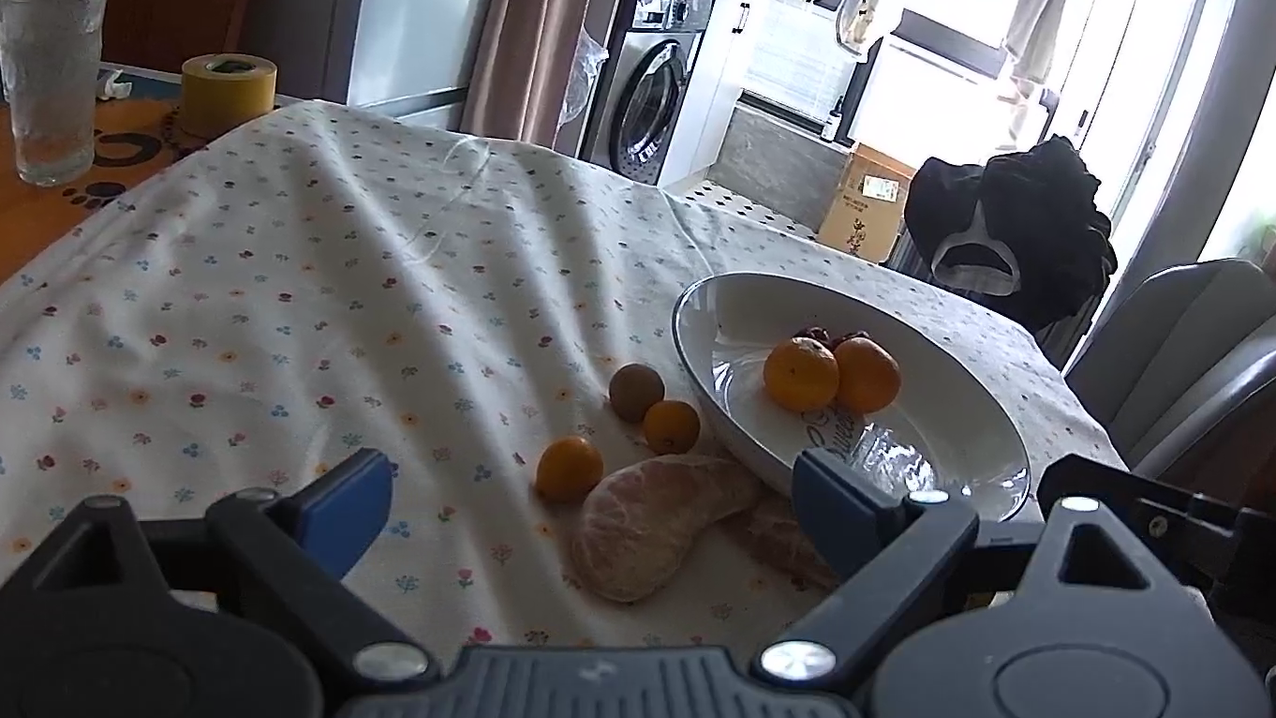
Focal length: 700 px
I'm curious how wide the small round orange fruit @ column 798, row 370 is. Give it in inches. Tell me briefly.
Best guess: 1.5 inches.
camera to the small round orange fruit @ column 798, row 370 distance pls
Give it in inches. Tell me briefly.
Approximately 13.4 inches.
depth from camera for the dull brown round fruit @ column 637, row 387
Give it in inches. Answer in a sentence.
The camera is 12.5 inches from the dull brown round fruit @ column 637, row 387.
